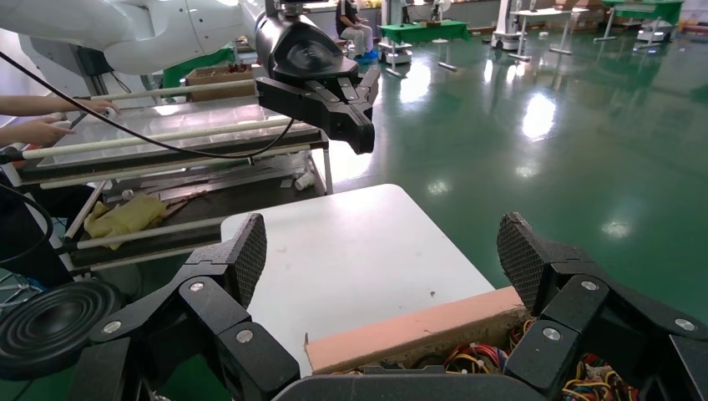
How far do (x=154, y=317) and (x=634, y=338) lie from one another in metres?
0.12

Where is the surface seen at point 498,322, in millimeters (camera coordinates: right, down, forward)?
(165, 136, 420)

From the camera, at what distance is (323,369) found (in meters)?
0.37

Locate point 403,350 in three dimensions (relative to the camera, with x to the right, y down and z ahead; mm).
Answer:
(51, 157, 391)

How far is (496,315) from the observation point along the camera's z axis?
0.42 m

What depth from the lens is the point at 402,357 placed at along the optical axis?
1.287 ft

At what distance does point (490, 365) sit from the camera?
368 mm

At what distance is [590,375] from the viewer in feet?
1.24

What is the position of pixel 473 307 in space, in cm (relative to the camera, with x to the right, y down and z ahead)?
(13.9, 12.2, 42.9)

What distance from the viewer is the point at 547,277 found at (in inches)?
4.49

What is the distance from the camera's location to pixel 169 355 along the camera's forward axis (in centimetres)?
9.6

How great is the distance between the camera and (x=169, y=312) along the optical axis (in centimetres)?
9.8

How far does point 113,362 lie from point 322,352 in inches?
13.41

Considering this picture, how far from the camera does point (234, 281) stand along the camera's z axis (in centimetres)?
11.7
